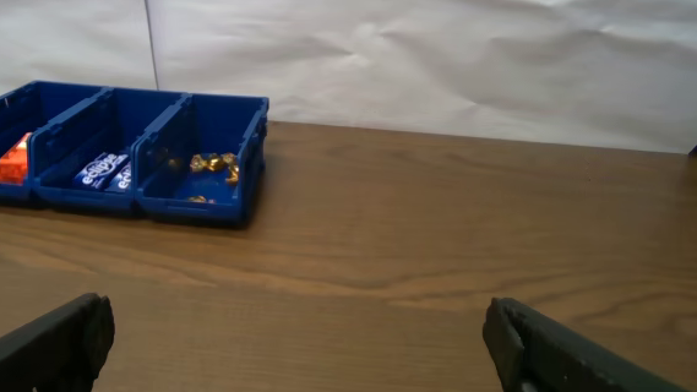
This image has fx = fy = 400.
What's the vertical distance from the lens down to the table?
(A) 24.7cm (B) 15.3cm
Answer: A
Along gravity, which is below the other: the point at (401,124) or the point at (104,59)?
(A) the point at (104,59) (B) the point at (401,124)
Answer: B
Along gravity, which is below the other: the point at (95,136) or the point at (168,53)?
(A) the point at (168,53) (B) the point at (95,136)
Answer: B
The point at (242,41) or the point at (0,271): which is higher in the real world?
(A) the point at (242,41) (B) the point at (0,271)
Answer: A
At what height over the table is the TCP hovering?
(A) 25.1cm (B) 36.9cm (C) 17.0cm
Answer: C
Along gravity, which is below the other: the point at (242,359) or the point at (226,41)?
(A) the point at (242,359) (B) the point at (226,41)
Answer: A
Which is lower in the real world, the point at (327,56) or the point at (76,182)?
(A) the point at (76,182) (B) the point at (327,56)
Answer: A
